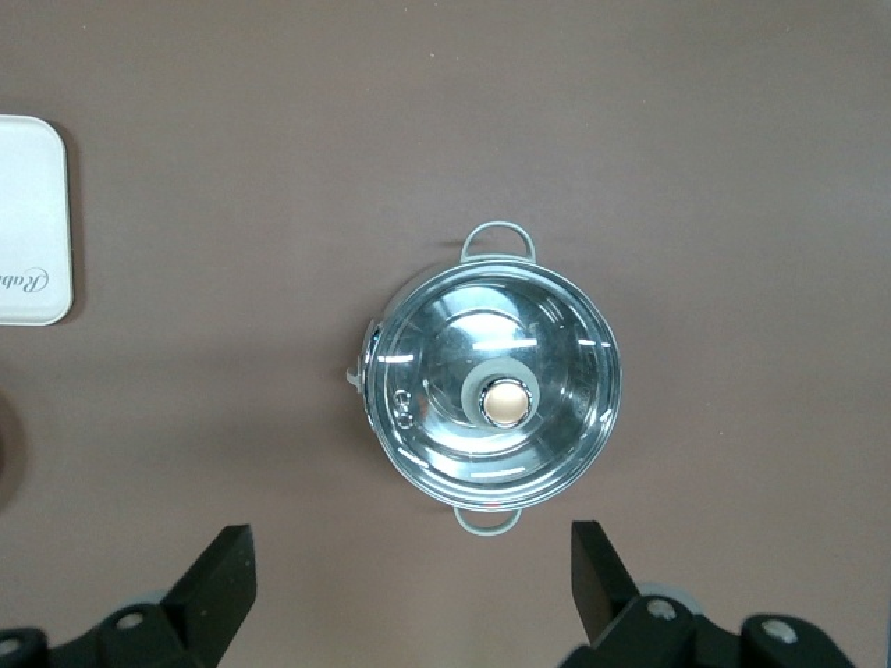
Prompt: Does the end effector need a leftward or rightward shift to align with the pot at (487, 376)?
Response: Right.

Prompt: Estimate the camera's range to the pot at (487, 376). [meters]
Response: About 0.466 m.

